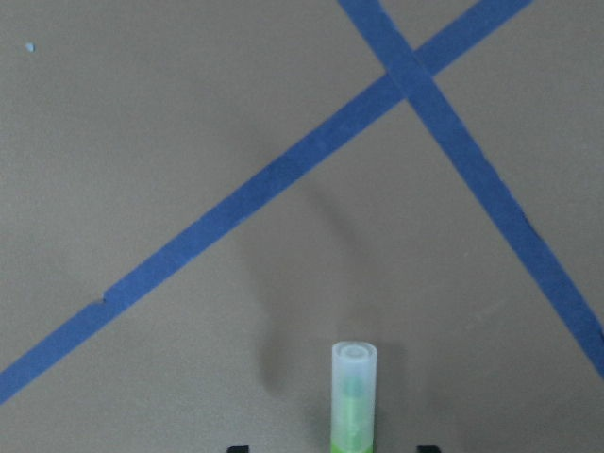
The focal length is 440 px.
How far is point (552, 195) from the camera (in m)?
0.145
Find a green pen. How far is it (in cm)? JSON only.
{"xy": [353, 358], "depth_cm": 15.0}
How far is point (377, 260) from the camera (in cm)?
15.4
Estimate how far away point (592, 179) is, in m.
0.143
